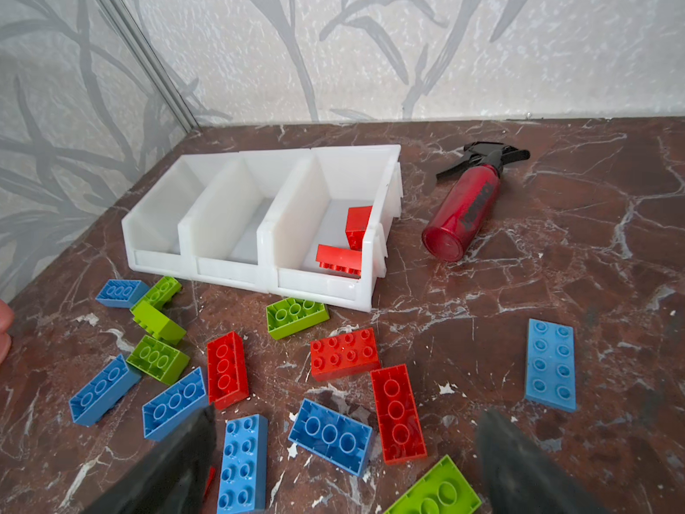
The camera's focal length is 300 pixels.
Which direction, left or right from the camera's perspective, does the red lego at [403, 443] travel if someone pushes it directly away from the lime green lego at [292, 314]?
right
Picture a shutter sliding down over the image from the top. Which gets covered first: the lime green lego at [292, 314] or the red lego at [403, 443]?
the lime green lego
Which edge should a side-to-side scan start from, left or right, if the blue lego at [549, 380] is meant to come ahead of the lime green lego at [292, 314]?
right
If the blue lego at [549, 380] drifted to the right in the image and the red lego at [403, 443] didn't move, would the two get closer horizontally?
no
